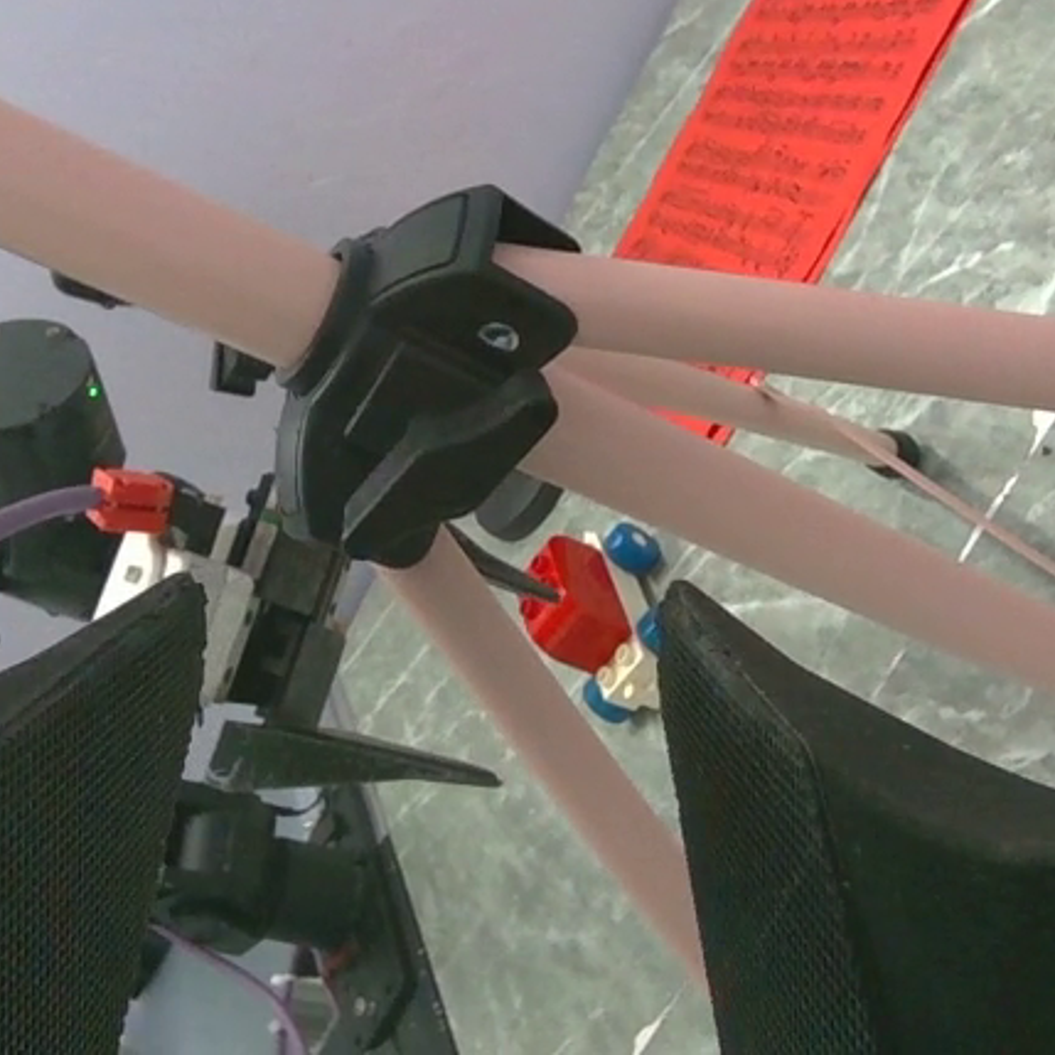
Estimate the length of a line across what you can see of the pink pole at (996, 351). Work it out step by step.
True span ≈ 1.3 cm
Edge pixels: (990, 401), (1002, 314)
Span in the image = sqrt((1002 - 990)^2 + (401 - 314)^2) = 88 px
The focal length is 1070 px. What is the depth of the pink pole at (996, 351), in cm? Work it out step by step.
Depth = focal length * true span / span in the image = 1070 * 1.3 / 88 = 15.8 cm
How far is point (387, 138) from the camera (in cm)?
82.3
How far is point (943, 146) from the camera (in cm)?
49.1
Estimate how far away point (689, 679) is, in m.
0.122
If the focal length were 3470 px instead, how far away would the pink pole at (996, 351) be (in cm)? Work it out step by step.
Depth = focal length * true span / span in the image = 3470 * 1.3 / 88 = 51.3 cm
